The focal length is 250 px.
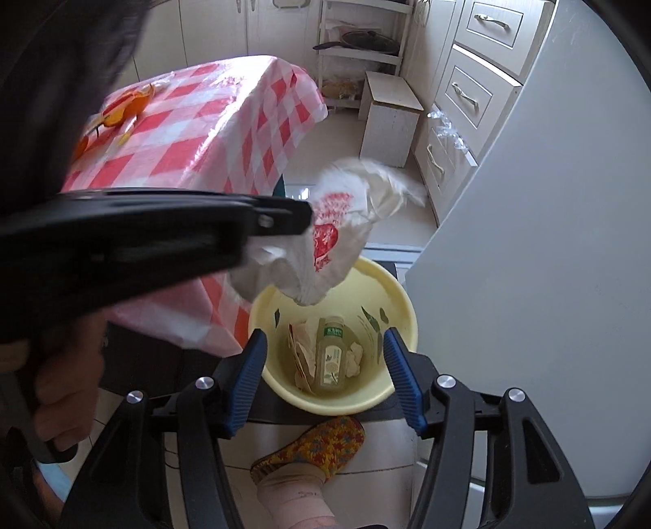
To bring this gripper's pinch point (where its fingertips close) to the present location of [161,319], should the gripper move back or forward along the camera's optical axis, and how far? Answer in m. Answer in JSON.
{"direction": "forward", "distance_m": 0.022}

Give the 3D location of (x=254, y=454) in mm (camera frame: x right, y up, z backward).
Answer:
(-152, -384, -413)

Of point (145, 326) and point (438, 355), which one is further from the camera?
point (438, 355)

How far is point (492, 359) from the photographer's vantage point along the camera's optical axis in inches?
9.01

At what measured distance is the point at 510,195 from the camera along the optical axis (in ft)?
0.671

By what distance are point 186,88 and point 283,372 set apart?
547mm

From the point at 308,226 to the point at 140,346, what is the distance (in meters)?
0.619

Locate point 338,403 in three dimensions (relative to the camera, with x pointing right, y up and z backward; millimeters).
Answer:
(17, -174, -302)

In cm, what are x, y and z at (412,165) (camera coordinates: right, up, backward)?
(32.8, 41.1, -85.0)

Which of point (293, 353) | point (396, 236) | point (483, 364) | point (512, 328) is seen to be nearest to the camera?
point (512, 328)

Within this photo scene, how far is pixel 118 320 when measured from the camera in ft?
0.413

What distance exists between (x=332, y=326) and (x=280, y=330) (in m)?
0.121

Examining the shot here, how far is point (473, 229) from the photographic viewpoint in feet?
0.919

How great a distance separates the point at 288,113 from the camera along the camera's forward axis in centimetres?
49.4

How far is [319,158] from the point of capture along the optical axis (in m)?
0.840

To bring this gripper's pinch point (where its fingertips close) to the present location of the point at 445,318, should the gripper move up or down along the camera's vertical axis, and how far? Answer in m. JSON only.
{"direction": "down", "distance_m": 0.033}

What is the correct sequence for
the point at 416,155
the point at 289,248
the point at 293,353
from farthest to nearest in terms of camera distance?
the point at 416,155 → the point at 293,353 → the point at 289,248

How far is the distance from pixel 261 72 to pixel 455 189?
19.77 inches

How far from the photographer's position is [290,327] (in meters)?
0.450

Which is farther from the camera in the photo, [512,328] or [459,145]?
[459,145]

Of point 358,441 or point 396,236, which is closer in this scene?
point 358,441

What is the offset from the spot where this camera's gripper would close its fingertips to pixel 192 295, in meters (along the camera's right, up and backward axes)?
(-0.102, 0.020, -0.041)

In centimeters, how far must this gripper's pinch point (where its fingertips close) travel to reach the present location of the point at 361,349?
40.9

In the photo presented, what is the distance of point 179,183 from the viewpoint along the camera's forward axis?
16.5cm

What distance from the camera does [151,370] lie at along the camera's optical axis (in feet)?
1.529

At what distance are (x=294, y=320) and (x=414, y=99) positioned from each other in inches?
31.32

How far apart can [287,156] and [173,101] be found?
0.318 meters
